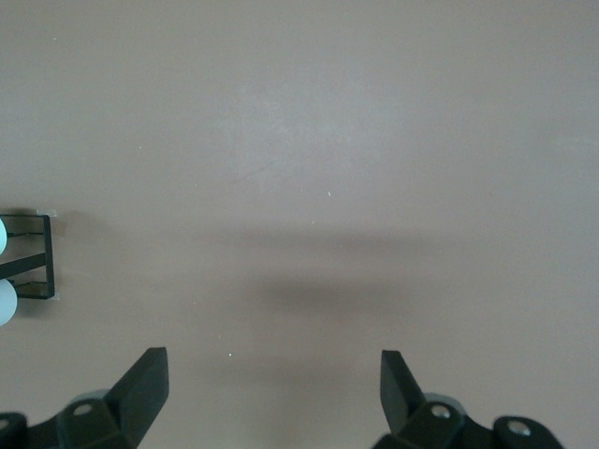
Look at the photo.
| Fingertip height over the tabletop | 38 cm |
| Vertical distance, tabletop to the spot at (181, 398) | 0 cm |
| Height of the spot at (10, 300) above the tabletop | 8 cm |
